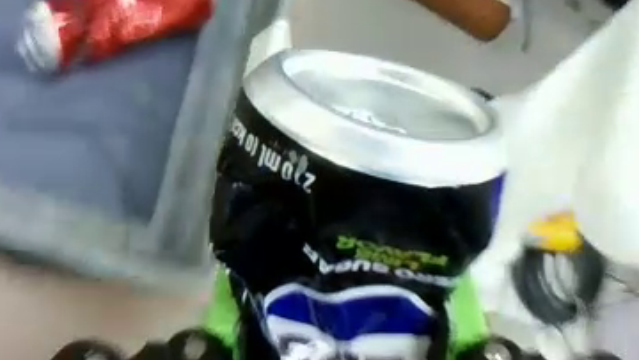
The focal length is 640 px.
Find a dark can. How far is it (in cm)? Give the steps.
Position in the image: (355, 268)
Edges: (212, 245), (449, 305)
Apparent span = √((449 - 212)² + (305 - 245)²) = 244 px
True span ≈ 4.5 cm
Distance from the camera = focal length · true span / apparent span = 640 · 4.5 / 244 = 11.8 cm
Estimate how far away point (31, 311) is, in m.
0.38
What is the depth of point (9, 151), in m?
0.40
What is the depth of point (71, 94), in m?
0.43
